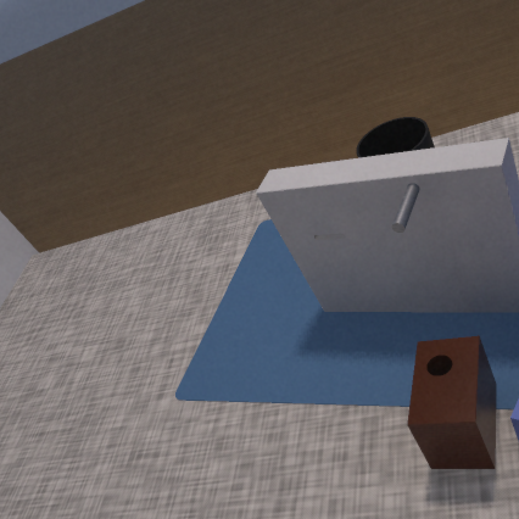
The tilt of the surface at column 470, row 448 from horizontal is 90°.
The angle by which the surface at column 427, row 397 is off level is 0°.
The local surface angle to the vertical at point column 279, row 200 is 0°.
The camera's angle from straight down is 56°.
